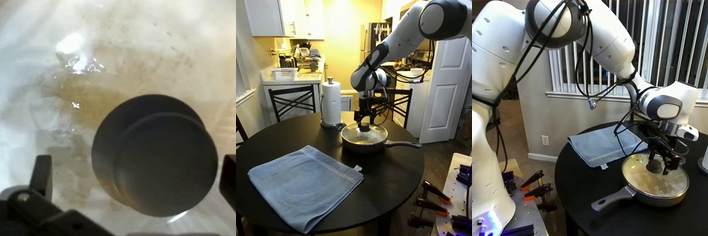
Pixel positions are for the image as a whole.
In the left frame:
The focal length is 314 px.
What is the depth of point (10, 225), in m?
0.111
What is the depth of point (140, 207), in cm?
15.3
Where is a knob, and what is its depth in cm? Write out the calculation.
Pixel: (164, 164)
Edge pixels: (122, 103), (185, 211)
Size in pixels = √((185 - 122)² + (211 - 103)²) = 125 px
Actual size ≈ 6.2 cm
Distance = focal length · actual size / size in pixels = 314 · 6.2 / 125 = 15.6 cm
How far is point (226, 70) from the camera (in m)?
0.253
